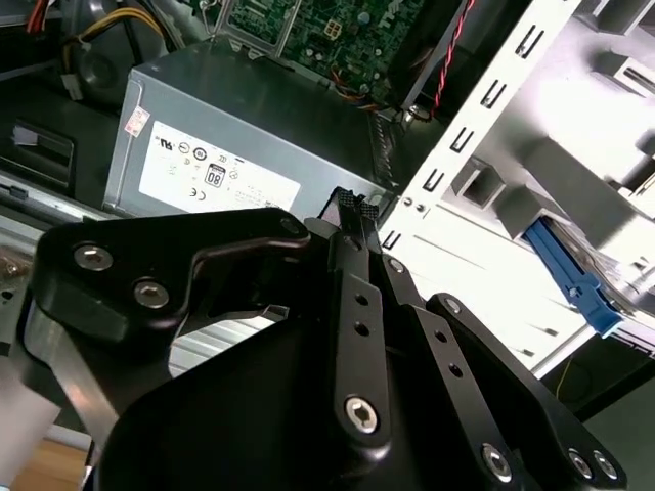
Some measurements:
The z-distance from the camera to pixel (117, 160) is 20.6 cm.
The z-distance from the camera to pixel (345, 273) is 10.0 cm.
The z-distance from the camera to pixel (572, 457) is 7.9 cm.
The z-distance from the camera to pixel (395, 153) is 26.4 cm.
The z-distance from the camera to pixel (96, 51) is 31.8 cm.
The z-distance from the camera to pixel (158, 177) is 21.1 cm.
